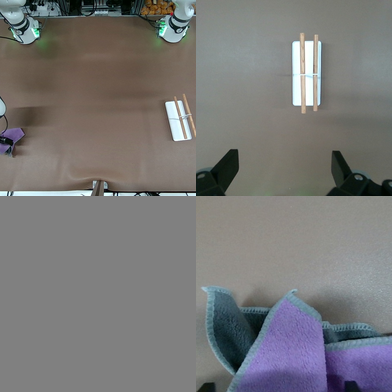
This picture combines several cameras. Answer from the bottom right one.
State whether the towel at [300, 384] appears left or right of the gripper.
My answer: right.
